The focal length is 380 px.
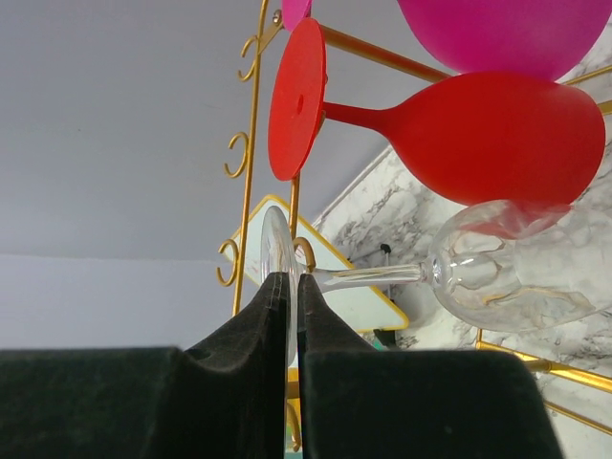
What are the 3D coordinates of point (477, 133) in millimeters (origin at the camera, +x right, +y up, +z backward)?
(93, 54, -204)

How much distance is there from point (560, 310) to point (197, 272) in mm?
1014

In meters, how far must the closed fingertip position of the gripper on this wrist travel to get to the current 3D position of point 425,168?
0.110

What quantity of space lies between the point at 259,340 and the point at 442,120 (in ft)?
0.560

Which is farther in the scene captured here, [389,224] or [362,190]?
[362,190]

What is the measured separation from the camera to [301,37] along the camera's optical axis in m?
0.173

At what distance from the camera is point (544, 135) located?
0.209 meters

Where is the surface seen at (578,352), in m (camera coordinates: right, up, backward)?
(0.263, -0.117, -0.362)

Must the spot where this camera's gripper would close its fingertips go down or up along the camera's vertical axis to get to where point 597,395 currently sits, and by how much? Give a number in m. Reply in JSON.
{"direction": "down", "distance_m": 0.132}

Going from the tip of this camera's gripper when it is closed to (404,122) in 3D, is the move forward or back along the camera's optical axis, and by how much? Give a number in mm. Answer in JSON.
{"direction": "forward", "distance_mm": 52}

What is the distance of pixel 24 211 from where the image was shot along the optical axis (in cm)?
72.3

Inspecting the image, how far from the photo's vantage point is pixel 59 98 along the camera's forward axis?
1.591ft

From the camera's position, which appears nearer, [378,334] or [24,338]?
[378,334]

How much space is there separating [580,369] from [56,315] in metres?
1.032

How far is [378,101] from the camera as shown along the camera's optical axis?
589 millimetres

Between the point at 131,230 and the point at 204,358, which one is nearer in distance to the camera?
the point at 204,358

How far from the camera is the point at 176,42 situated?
443 mm

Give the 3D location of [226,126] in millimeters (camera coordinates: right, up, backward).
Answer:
(-130, 166, -587)

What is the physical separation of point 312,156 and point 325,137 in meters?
0.056

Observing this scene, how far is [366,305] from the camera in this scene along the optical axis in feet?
1.879

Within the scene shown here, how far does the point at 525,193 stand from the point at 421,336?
1.285ft

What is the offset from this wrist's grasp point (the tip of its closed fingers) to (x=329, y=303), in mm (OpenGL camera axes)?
(42, -106, -511)

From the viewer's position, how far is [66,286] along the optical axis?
934 mm

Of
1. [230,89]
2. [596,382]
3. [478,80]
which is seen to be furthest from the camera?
[230,89]

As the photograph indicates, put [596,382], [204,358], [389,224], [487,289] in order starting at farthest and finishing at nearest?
[389,224] → [596,382] → [487,289] → [204,358]

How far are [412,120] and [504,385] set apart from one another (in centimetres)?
19.0

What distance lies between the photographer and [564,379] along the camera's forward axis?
371 mm
